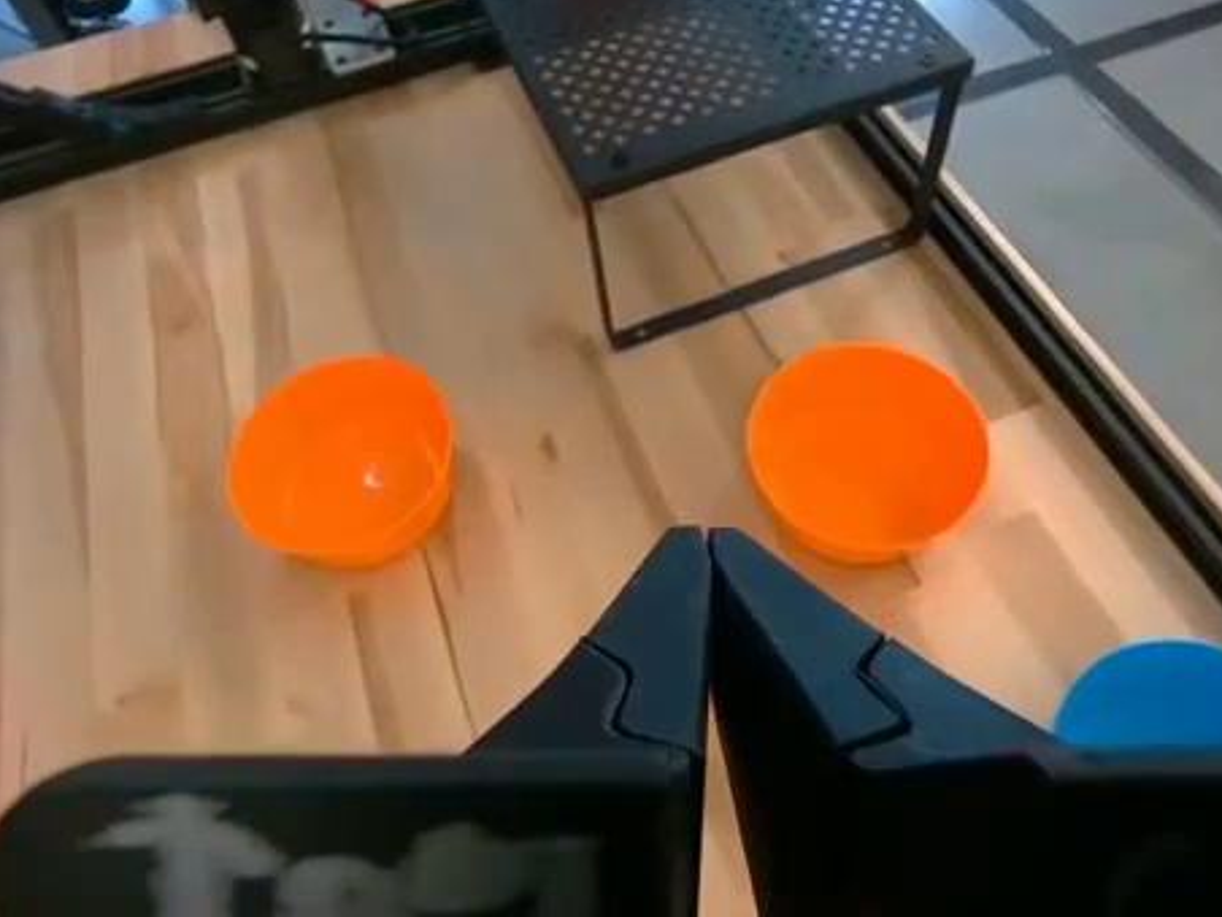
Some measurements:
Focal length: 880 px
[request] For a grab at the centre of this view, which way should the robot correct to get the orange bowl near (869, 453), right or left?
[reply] right
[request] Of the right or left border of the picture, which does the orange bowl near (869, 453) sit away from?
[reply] left
